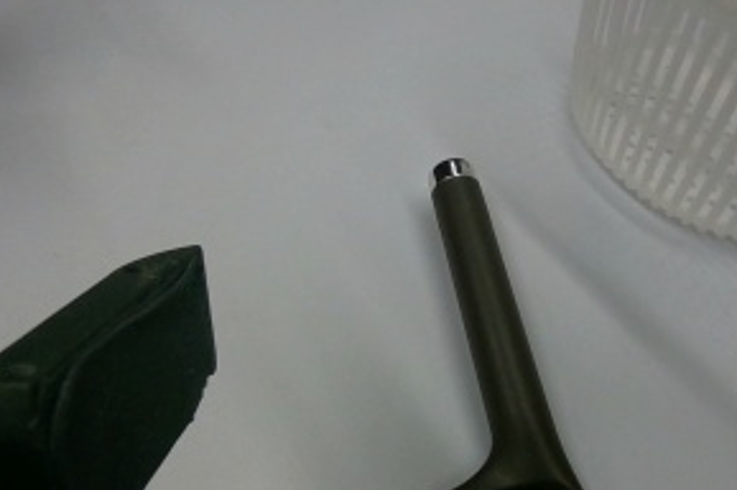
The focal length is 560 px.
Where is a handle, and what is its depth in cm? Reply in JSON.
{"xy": [513, 399], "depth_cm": 16.3}
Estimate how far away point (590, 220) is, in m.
0.217
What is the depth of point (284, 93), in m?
0.264
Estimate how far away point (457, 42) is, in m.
0.284
